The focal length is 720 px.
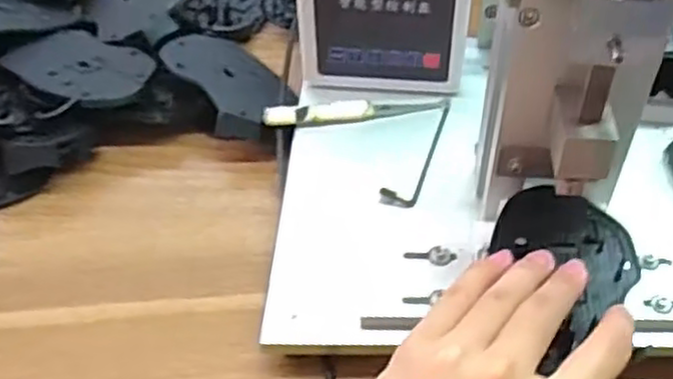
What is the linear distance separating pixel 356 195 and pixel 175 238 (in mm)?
112

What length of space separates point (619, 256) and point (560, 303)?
0.061 meters

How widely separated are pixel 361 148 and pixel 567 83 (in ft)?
0.568

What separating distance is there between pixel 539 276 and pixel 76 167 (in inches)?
12.16

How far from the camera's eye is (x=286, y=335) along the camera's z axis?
1.232 ft

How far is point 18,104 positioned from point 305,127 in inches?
6.74

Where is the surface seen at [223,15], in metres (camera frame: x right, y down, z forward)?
(-0.082, -0.135, 0.595)

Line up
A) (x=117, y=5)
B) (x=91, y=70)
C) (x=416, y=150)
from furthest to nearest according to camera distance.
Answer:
(x=117, y=5) → (x=91, y=70) → (x=416, y=150)

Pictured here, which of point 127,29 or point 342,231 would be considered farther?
point 127,29

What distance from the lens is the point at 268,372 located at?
15.34 inches

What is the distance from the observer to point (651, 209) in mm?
415

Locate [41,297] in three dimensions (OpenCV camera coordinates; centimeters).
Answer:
(-15.7, 6.0, 43.5)

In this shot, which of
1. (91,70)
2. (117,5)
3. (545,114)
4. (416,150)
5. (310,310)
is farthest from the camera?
(117,5)

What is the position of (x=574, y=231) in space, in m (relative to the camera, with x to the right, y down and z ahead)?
(0.124, 0.022, 0.360)

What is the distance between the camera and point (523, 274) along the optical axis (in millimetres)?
320

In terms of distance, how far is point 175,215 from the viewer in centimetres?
47.4

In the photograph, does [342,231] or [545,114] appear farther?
[342,231]

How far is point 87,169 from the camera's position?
496mm

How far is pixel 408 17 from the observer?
1.527 ft

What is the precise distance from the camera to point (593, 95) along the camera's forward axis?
11.80 inches

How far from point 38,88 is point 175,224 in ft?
0.419

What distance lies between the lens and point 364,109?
48.8cm

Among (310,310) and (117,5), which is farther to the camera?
(117,5)
